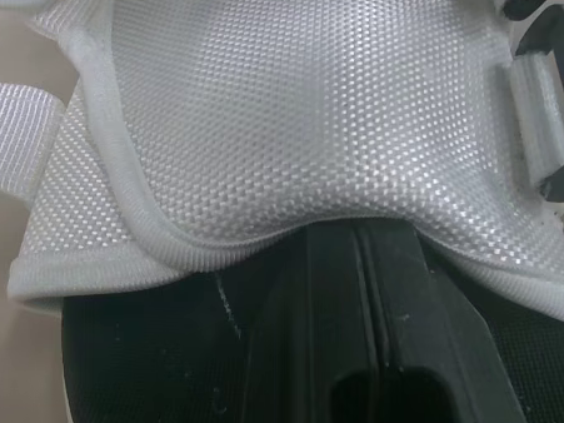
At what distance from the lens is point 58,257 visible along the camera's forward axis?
3.58 inches

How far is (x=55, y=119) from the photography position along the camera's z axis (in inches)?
4.52

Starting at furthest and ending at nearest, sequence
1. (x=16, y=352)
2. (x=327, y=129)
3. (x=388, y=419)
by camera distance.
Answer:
(x=16, y=352) → (x=327, y=129) → (x=388, y=419)

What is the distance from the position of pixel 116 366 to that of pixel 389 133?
60mm

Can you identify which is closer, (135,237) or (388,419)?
(388,419)

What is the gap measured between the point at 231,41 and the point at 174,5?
0.022m

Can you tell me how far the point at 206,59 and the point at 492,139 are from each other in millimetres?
58

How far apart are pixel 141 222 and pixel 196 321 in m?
0.019

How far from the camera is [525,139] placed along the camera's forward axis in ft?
0.300

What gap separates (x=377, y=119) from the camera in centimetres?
8.0

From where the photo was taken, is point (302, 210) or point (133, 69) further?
point (133, 69)

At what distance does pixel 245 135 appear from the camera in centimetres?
8.4

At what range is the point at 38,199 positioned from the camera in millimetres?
100

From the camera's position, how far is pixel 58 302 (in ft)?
0.314

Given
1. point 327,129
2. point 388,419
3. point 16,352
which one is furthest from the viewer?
point 16,352

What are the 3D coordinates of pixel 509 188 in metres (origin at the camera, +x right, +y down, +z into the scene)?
(0.041, -0.004, 0.087)

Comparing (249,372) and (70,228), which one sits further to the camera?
(70,228)

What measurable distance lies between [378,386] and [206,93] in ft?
0.204

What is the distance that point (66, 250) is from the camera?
91mm

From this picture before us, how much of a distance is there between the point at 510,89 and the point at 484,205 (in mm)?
31

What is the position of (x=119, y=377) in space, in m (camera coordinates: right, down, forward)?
(-0.027, 0.028, 0.084)

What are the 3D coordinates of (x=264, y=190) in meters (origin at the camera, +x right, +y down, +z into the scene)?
(-0.003, -0.003, 0.077)

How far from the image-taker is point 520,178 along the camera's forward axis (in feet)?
0.292
